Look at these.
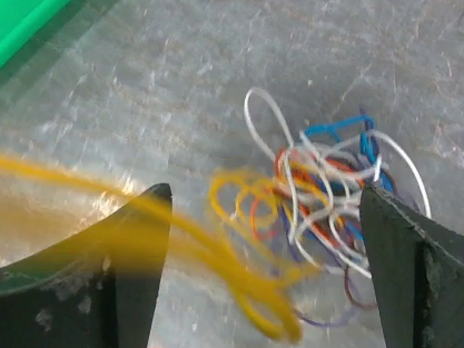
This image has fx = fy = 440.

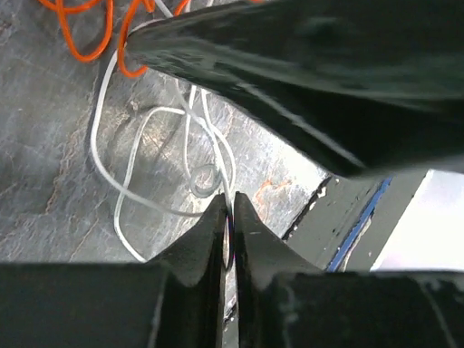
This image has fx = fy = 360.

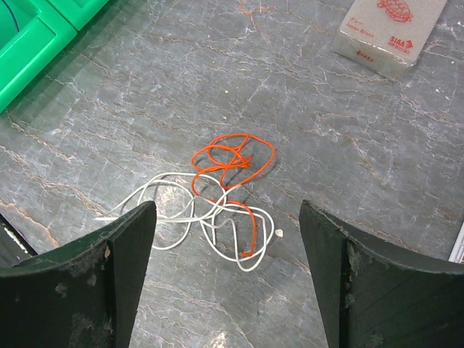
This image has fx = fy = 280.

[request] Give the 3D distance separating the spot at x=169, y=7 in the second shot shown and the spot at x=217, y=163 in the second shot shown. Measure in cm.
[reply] 6.9 cm
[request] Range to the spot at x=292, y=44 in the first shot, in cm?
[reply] 27.3 cm
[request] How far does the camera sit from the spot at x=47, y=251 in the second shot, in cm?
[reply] 13.0 cm
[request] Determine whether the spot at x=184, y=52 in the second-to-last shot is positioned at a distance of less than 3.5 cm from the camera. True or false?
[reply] False
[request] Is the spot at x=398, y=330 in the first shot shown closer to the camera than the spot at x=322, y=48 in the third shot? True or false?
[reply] True
